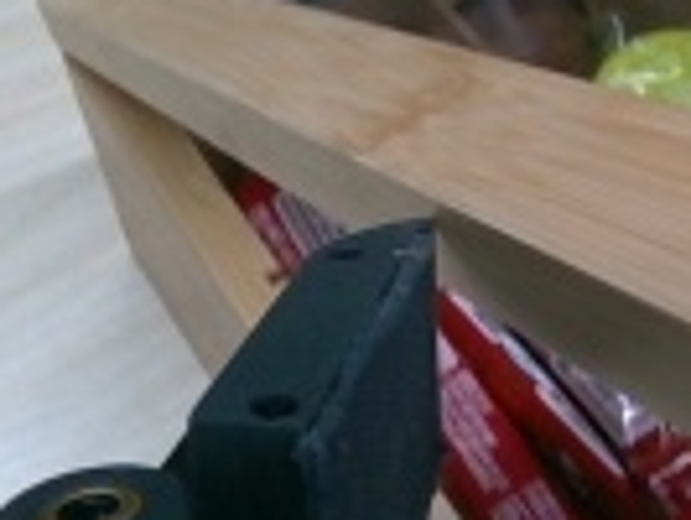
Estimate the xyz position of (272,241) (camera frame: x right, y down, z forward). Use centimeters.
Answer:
(-1.3, -0.4, 23.9)

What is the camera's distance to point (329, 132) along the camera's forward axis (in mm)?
135

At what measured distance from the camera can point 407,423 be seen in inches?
3.50

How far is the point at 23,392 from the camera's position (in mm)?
304

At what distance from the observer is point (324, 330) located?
0.276 ft

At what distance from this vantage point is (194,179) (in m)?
0.242

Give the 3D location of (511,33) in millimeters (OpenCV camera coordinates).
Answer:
(42, -57, 285)

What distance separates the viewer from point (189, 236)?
235 mm

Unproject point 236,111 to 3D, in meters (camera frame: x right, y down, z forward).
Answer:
(-0.014, -0.021, 0.166)

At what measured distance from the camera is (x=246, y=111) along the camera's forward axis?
16.0cm

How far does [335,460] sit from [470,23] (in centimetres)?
22.3

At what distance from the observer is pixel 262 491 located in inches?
2.89

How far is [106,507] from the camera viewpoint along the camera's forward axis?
7.3 centimetres
